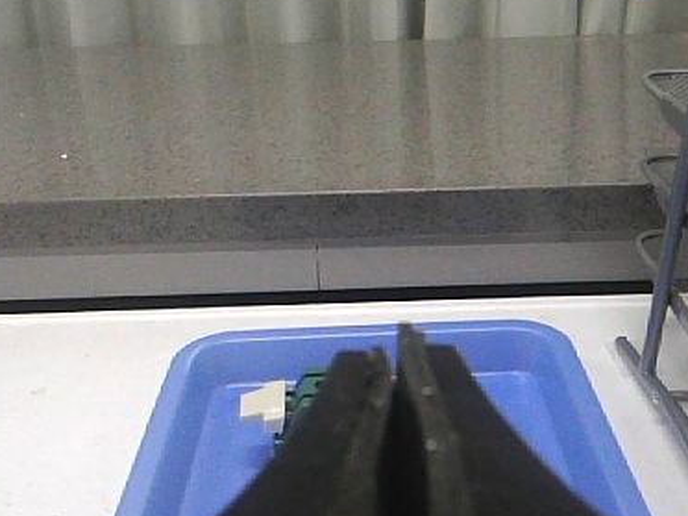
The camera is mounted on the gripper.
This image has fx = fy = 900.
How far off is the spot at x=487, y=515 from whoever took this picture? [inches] I'd say 3.0 inches.
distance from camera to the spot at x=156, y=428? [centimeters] 53.8 centimeters.
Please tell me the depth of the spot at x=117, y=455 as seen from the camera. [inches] The depth is 22.2 inches.
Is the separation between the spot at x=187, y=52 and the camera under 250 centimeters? Yes
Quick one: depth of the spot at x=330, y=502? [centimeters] 8.1 centimeters or so.
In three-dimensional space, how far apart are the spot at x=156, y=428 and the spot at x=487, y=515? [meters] About 0.483 meters apart.
